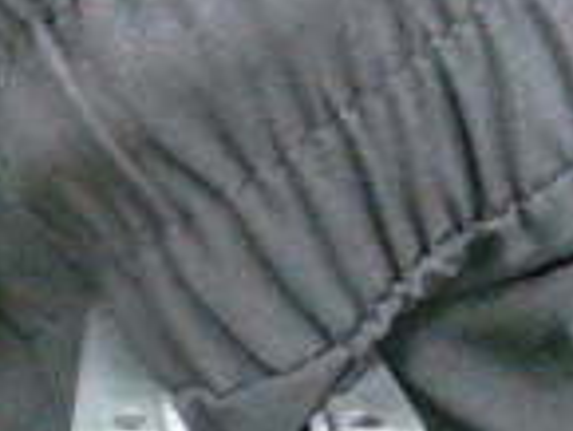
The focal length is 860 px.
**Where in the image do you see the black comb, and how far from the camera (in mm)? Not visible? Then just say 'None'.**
None

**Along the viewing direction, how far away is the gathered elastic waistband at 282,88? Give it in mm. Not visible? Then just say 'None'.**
83

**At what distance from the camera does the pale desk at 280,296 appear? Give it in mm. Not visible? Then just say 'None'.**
None

